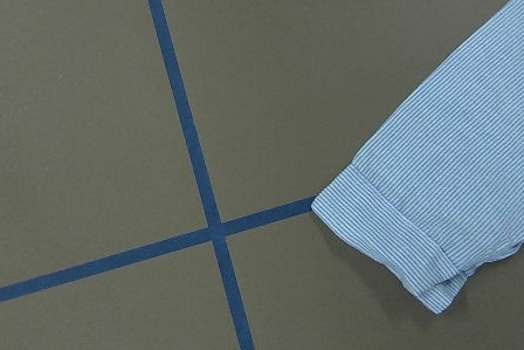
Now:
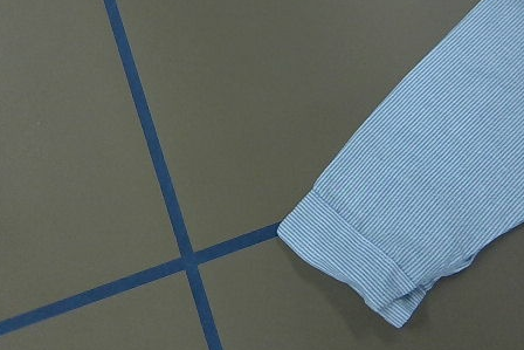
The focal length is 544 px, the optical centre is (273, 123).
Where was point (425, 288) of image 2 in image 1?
[466, 274]
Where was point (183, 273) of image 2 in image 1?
[209, 244]
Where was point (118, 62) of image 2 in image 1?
[148, 16]
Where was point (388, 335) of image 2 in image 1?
[426, 321]
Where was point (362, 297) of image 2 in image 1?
[400, 281]
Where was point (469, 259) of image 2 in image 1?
[516, 246]
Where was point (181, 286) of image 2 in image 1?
[207, 257]
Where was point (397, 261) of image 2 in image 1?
[440, 244]
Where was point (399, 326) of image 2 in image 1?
[438, 312]
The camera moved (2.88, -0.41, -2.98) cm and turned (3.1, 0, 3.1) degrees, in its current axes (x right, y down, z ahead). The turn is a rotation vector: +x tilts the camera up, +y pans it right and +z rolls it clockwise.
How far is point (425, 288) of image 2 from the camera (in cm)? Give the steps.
Match in image 1: (466, 274)
Lens distortion: small
Corrected for the turn = (466, 274) rotated by (-3.1, 0, -3.1) degrees = (478, 295)
Shift in x = 478 - 425 = 53 px
Pixels from centre = 478 - 273 = 205 px
Depth = (focal length * move right - pixels from centre * move ahead) / shift = (544 * 2.88 - 205 * (-2.98)) / 53 = (1566.72 - (-610.9)) / 53 = 2177.62 / 53 = 41.1 cm
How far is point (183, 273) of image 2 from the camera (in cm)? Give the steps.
Match in image 1: (209, 244)
Lens distortion: small
Corrected for the turn = (209, 244) rotated by (-3.1, 0, -3.1) degrees = (216, 279)
Shift in x = 216 - 183 = 33 px
Pixels from centre = 216 - 273 = -57 px
Depth = (focal length * move right - pixels from centre * move ahead) / shift = (544 * 2.88 - (-57) * (-2.98)) / 33 = (1566.72 - 169.86) / 33 = 1396.86 / 33 = 42.3 cm
